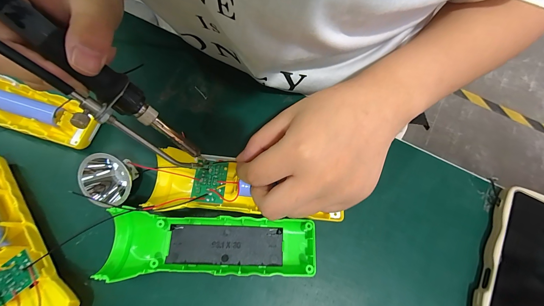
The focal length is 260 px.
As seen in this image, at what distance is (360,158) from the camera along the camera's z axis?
6.31 inches

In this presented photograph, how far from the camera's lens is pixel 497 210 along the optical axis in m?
0.23

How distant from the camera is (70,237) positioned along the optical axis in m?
0.22

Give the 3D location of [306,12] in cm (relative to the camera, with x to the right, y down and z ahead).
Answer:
(1.8, -7.4, 13.5)

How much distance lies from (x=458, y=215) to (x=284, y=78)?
0.653 feet

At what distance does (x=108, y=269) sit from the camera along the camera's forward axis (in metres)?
0.20

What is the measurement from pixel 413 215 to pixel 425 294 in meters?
0.06

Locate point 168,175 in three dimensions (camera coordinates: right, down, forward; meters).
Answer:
(-0.094, 0.021, 0.232)

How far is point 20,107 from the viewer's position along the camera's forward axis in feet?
0.81

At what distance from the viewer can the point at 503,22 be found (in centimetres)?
19.9

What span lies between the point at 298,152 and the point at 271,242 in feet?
0.33

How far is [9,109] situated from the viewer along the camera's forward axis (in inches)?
9.46

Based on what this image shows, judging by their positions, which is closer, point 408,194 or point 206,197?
point 206,197

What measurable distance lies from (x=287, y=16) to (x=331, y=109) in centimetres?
5.9

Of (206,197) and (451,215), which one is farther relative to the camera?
(451,215)

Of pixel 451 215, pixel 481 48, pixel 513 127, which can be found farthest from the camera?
pixel 513 127

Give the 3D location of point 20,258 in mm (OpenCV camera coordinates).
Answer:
(-182, 76, 185)

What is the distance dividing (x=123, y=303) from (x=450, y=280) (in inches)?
10.48

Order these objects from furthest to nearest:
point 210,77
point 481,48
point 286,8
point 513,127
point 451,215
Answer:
point 513,127, point 210,77, point 451,215, point 481,48, point 286,8

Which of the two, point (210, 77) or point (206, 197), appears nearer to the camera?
point (206, 197)

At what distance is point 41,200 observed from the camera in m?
0.22

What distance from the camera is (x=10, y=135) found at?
24.7 cm

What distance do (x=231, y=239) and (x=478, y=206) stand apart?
8.88 inches
